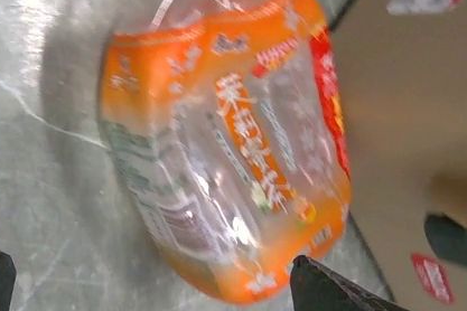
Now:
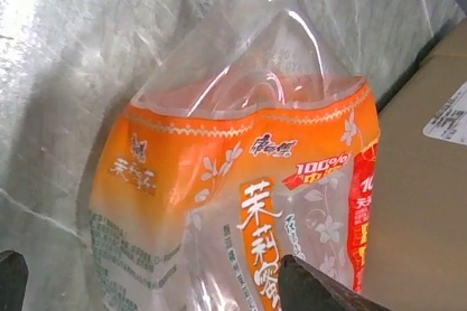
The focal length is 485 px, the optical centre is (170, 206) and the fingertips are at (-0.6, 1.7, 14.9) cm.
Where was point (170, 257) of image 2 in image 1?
[162, 137]
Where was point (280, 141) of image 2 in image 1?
[234, 38]
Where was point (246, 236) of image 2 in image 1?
[228, 120]
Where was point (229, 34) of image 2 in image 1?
out of view
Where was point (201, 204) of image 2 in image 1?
[178, 96]
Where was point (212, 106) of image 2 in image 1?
[167, 21]
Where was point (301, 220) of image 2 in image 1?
[276, 102]
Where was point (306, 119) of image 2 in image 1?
[249, 16]
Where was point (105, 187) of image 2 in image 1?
[109, 99]
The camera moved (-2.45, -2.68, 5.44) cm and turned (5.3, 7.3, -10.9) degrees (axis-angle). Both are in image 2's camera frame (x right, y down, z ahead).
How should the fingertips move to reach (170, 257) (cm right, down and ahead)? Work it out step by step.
Match in image 1: (162, 137)
Lens distortion: small
With the camera's turn undone = (162, 137) rotated by (-5.3, -7.3, 10.9) degrees = (109, 176)
Disparity in y = 176 − 257 = -81 px
Pixels from centre = 176 − 206 = -30 px
Depth = (focal length × move down − pixels from centre × move ahead) ÷ disparity = (485 × (-2.68) − (-30) × 5.44) ÷ (-81) = (-1299.8 − (-163.2)) ÷ (-81) = -1136.6 ÷ (-81) = 14.0 cm
Right of the camera = (x − centre x) × depth ÷ focal length = (170 − 170) × 14.0 ÷ 485 = 0.0 cm
Down from the camera = (y − centre y) × depth ÷ focal length = (257 − 206) × 14.0 ÷ 485 = 1.5 cm
From the fingertips = (right, down, depth) − fingertips = (0.0, 1.5, 14.0) − (-0.6, 1.7, 14.9) = (0.6, -0.2, -0.9) cm
Is that point where the fingertips would close? yes
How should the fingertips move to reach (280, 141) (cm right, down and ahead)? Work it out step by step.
Match in image 1: (234, 38)
Lens distortion: small
With the camera's turn undone = (234, 38) rotated by (-5.3, -7.3, 10.9) degrees = (197, 97)
Disparity in x = 197 − 280 = -83 px
Pixels from centre = 197 − 170 = 27 px
Depth = (focal length × move right − pixels from centre × move ahead) ÷ disparity = (485 × (-2.45) − 27 × 5.44) ÷ (-83) = (-1188.25 − 146.88) ÷ (-83) = -1335.13 ÷ (-83) = 16.1 cm
Right of the camera = (x − centre x) × depth ÷ focal length = (280 − 170) × 16.1 ÷ 485 = 3.7 cm
Down from the camera = (y − centre y) × depth ÷ focal length = (141 − 206) × 16.1 ÷ 485 = -2.2 cm
From the fingertips = (right, down, depth) − fingertips = (3.7, -2.2, 16.1) − (-0.6, 1.7, 14.9) = (4.3, -3.9, 1.2) cm
Is that point where the fingertips would close? no
